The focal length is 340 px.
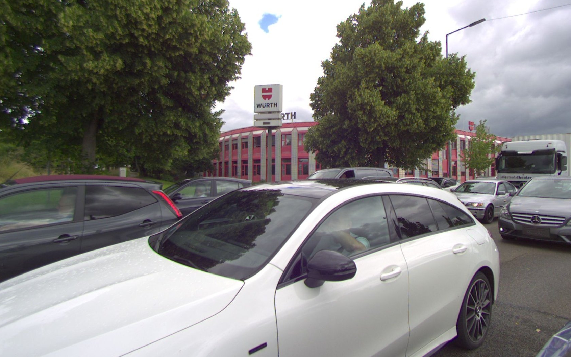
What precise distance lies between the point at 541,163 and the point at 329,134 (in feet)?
35.6

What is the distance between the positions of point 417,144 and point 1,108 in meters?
19.3

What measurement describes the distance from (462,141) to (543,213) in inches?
1987

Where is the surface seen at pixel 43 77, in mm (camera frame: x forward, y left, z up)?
(9806, 6962, 2794)

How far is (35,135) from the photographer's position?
1117 cm

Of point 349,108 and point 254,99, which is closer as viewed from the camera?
point 349,108

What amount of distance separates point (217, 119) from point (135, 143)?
336 cm

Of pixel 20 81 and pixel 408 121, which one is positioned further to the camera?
pixel 408 121

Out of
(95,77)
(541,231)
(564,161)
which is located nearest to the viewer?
(541,231)

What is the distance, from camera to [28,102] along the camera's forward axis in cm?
1023

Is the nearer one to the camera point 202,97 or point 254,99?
point 202,97

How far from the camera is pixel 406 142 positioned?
1826 cm

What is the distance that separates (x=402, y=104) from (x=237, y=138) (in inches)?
1216

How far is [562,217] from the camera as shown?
22.2 feet

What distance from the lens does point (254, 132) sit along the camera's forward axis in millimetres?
42282

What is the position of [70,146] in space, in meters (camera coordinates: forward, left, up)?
(11.44, 7.20, 1.04)

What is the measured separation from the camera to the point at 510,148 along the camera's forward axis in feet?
52.9

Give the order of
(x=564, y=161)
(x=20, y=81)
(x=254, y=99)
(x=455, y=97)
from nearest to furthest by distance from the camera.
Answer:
1. (x=20, y=81)
2. (x=564, y=161)
3. (x=455, y=97)
4. (x=254, y=99)

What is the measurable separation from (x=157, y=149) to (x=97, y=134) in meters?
2.26

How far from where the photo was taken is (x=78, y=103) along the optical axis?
425 inches

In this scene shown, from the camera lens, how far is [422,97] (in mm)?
15995

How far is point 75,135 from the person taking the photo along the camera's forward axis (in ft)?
43.9

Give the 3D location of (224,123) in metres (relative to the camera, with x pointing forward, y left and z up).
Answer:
(12.57, 2.25, 1.98)
